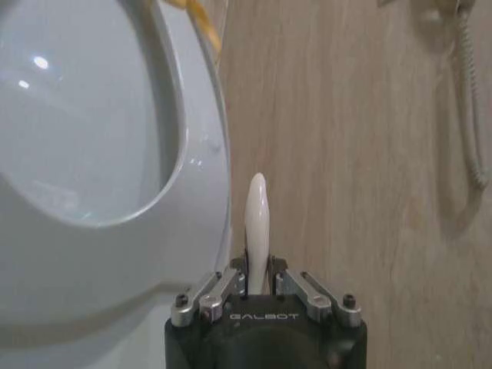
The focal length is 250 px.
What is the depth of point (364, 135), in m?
0.556
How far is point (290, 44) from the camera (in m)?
0.744
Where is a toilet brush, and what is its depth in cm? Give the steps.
Location: (257, 222)
Edge pixels: (245, 234), (269, 234)
Apparent span = 269 - 245 = 24 px
True span: about 2.0 cm
Distance = focal length * true span / apparent span = 250 * 2.0 / 24 = 20.8 cm
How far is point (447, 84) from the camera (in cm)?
48.2
